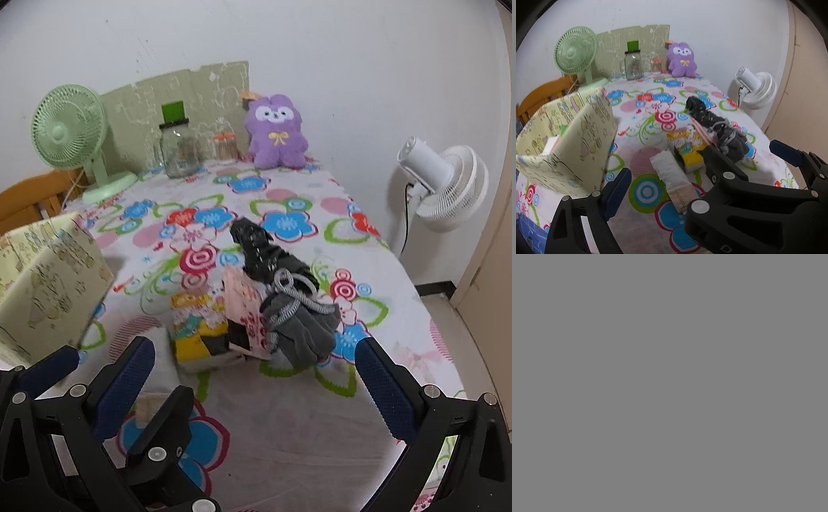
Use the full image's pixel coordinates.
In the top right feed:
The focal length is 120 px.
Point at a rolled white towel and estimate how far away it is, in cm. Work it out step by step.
Location: (670, 170)
Edges: (665, 185), (685, 173)
Span in pixels = sqrt((685 - 665)^2 + (185 - 173)^2) = 23 px
Actual span ≈ 3.0 cm
Depth = focal length * actual span / span in pixels = 120 * 3.0 / 23 = 15.7 cm
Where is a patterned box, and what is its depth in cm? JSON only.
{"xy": [574, 136], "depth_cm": 9.2}
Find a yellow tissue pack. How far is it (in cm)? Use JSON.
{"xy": [688, 148], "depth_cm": 16.9}
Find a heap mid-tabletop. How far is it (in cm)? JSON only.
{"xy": [732, 141], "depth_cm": 17.0}
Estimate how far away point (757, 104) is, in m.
0.55
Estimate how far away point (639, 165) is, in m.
0.17
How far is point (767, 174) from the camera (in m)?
0.16
